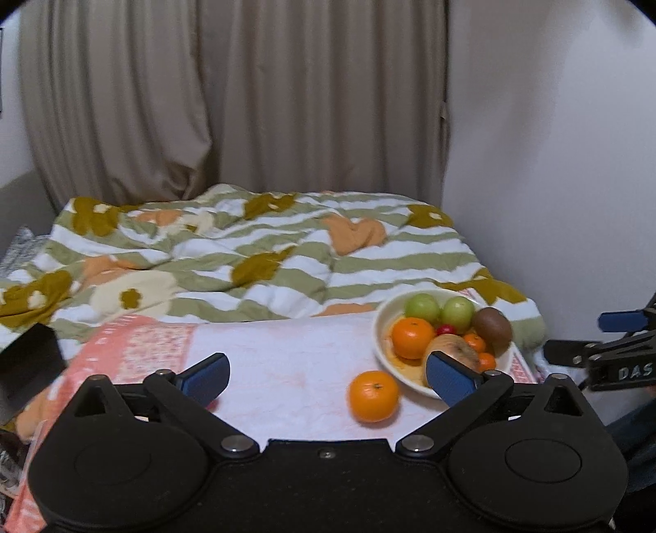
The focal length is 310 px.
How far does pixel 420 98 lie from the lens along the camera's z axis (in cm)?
122.5

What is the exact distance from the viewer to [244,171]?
4.563 ft

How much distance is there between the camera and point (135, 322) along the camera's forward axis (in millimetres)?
457

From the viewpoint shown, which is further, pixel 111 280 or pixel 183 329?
pixel 111 280

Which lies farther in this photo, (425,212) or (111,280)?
(425,212)

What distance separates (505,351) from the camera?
14.29 inches

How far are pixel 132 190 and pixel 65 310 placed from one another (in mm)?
761

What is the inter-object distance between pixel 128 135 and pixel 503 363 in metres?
1.568

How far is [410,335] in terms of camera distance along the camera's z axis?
1.214ft

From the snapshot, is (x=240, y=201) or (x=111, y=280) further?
(x=240, y=201)

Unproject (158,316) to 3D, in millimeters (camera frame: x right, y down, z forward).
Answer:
(-445, 80, 714)

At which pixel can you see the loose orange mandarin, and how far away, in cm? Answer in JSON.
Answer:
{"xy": [372, 395], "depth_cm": 30.4}

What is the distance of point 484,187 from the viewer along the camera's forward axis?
1.056 m

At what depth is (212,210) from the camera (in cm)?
116.2

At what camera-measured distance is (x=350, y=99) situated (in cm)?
122.4

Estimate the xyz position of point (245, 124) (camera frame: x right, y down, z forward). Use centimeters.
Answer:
(-38.0, -74.0, 123.1)

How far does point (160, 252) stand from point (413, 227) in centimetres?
90.3

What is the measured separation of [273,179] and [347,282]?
86.4 cm
